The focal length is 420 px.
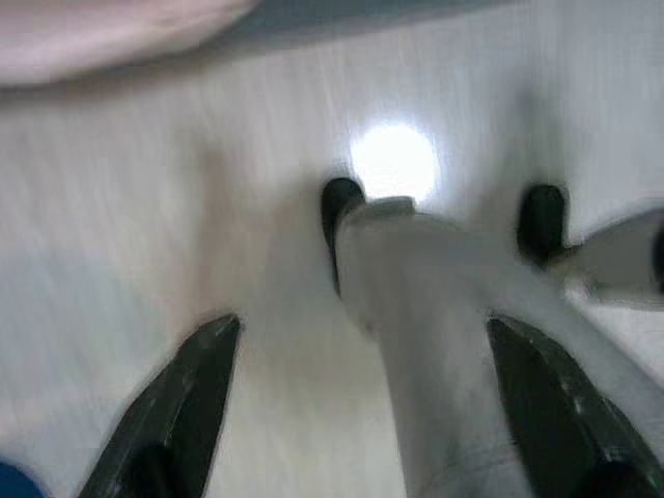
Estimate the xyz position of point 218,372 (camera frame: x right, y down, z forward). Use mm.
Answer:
(-26, 28, 95)

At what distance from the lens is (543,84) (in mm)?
588

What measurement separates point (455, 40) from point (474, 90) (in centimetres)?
7.0

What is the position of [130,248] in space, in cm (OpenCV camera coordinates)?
(-29.1, 0.1, 60.0)

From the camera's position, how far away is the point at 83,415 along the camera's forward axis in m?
0.647

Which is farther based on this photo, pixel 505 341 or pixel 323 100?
pixel 323 100

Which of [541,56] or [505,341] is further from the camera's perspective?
[541,56]

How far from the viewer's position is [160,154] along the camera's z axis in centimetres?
57.4

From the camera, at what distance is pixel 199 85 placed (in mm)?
556

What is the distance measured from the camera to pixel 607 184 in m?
0.625

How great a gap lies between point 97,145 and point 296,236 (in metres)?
0.294

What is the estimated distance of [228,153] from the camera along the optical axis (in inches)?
22.82

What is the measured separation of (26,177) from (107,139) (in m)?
0.124

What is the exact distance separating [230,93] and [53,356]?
0.465 meters

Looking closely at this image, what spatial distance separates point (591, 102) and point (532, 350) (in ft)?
2.112

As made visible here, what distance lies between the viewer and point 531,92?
59.0cm

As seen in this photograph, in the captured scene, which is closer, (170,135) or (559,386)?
(559,386)

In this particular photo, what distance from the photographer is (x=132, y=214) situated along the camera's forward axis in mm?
590

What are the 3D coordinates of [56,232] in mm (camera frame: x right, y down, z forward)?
(-390, -21, 590)

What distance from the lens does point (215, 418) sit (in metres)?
0.093

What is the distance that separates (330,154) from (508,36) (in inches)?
11.40
